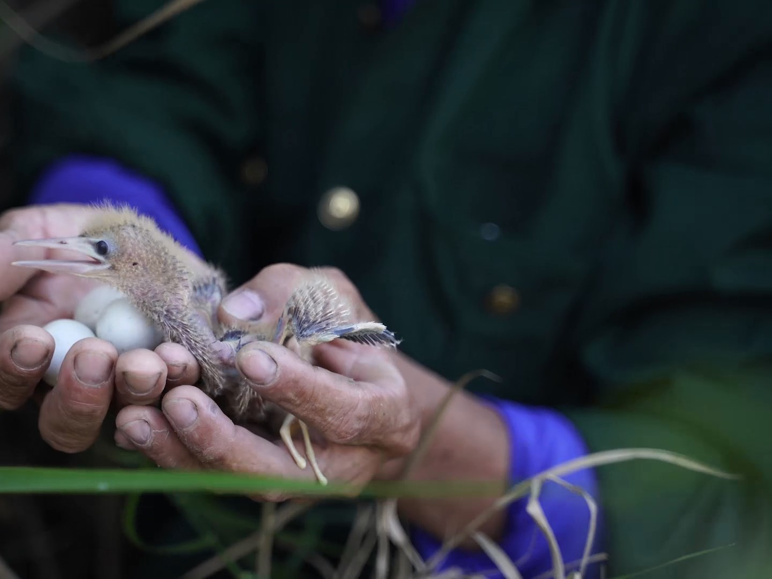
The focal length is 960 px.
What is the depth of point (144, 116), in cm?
63.2
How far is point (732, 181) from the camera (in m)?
0.511
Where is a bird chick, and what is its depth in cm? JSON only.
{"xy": [195, 309], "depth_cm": 44.8}
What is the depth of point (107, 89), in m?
0.638
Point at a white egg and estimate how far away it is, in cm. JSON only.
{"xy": [63, 344], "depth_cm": 39.8}
